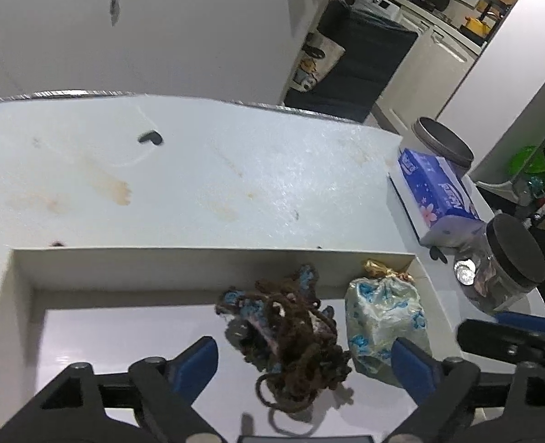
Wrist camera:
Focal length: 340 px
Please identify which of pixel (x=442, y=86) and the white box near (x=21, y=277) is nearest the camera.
The white box near (x=21, y=277)
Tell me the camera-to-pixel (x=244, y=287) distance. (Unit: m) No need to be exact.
0.25 m
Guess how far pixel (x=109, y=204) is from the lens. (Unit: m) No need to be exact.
0.28 m
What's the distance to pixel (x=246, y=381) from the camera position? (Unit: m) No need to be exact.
0.21 m
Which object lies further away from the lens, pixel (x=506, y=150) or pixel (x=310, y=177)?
Pixel (x=506, y=150)
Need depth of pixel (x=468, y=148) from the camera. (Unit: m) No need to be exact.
0.48 m
